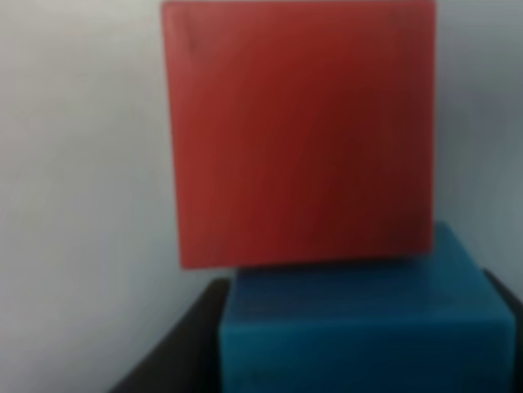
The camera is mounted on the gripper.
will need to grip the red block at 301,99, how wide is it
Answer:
4.1 cm.
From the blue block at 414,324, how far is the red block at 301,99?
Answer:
3.8 cm.
